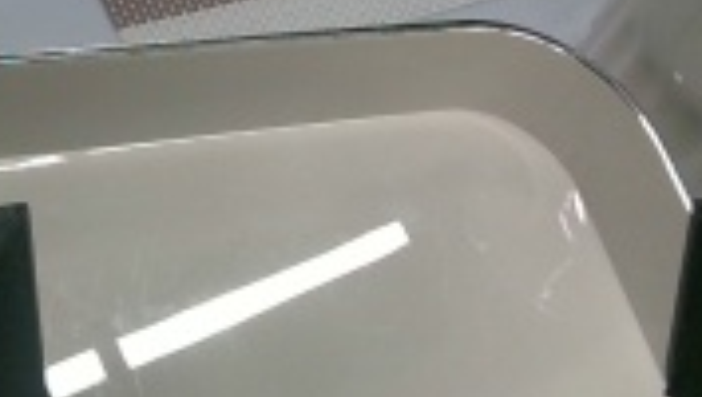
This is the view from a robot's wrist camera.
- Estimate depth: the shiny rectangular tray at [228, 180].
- 154 mm
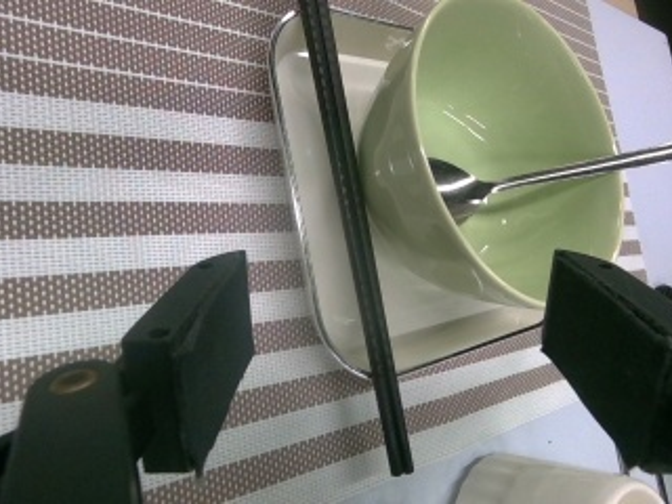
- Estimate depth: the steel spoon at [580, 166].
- 195 mm
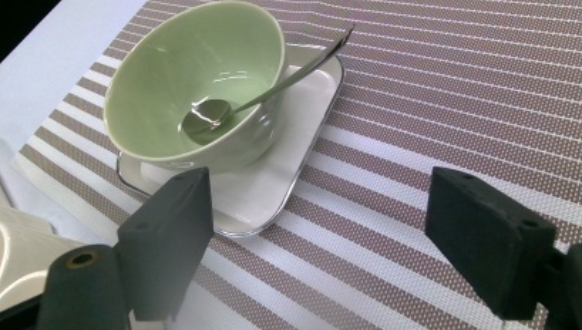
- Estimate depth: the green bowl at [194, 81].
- 240 mm
